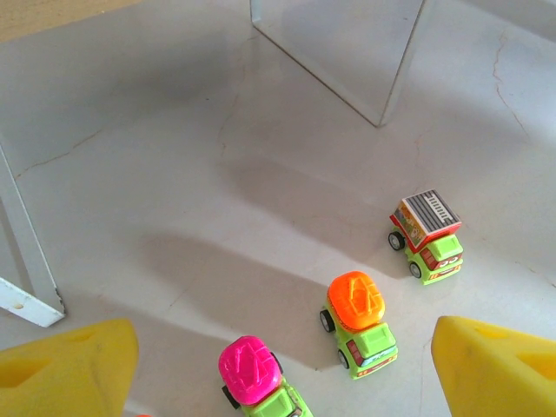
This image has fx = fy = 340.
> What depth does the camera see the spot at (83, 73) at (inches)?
approximately 13.1 in
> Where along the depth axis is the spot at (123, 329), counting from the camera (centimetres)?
approximately 8.8 cm
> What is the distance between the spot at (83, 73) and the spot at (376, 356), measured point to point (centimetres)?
approximately 35.5 cm
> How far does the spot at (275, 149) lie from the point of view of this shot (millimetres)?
approximately 282 mm
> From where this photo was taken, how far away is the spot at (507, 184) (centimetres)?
approximately 26.9 cm
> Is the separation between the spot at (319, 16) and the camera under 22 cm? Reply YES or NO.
NO
